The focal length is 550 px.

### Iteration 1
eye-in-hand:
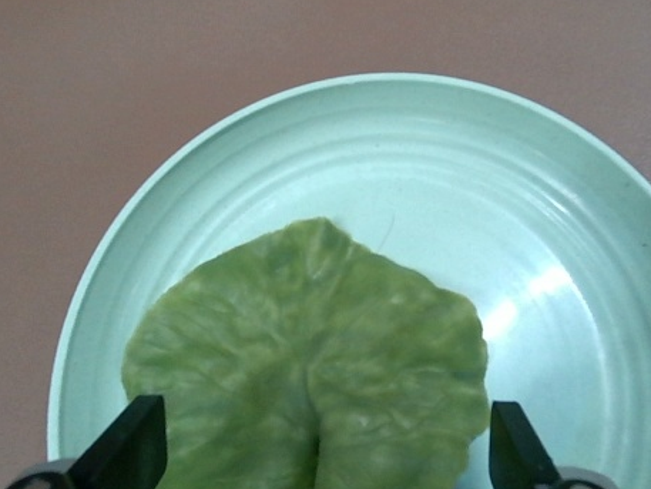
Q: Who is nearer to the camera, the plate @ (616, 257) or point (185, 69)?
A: plate @ (616, 257)
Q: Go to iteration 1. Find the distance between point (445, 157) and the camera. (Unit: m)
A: 0.197

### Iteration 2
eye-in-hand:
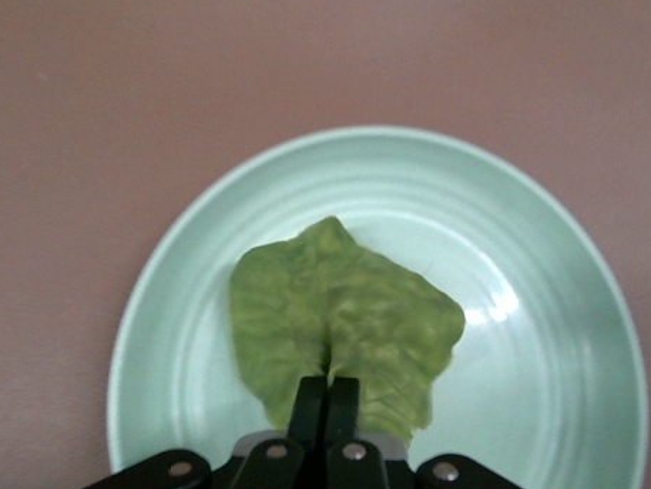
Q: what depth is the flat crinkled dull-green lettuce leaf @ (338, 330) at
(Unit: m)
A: 0.181

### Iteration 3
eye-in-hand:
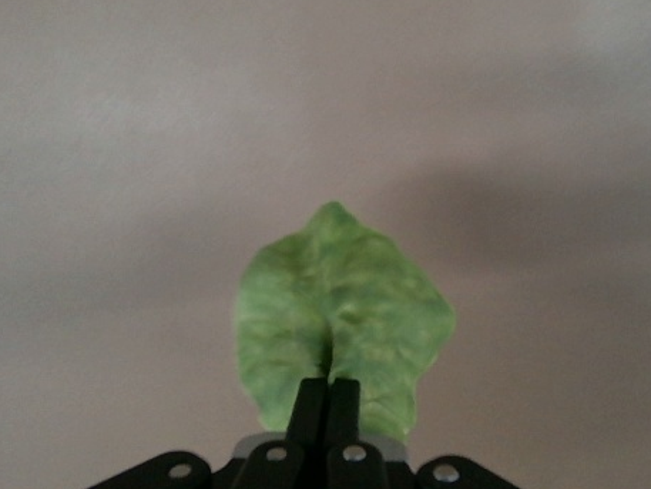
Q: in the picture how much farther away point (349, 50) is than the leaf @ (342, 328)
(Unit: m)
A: 0.168
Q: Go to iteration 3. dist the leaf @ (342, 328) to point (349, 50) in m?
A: 0.226
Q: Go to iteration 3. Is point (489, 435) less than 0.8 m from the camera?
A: yes
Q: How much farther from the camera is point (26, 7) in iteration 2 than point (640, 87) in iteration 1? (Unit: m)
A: 0.035
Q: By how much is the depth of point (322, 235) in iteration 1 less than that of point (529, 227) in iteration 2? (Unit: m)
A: 0.037
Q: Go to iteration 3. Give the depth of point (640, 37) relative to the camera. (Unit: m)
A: 0.332
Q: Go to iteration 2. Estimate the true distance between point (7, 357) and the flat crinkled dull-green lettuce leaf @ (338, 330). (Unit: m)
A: 0.126
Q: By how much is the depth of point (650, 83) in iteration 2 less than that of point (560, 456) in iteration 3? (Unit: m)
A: 0.132
